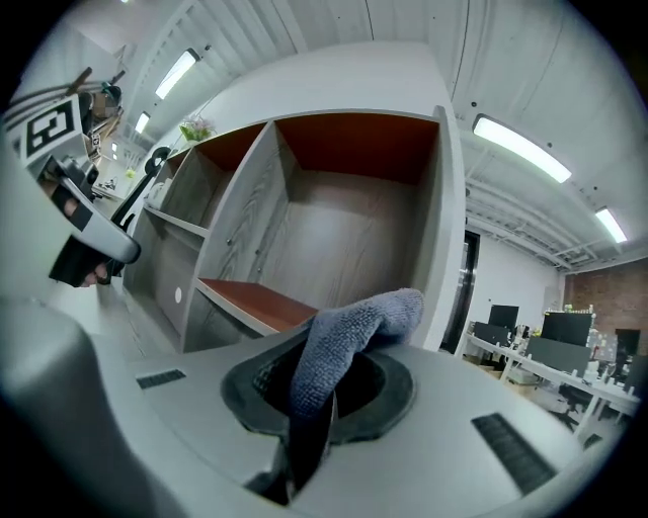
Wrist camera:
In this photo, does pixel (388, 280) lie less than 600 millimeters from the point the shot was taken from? yes
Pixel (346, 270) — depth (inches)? 9.8 inches
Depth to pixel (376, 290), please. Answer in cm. 22.8 centimeters
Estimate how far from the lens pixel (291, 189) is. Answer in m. 0.306 meters
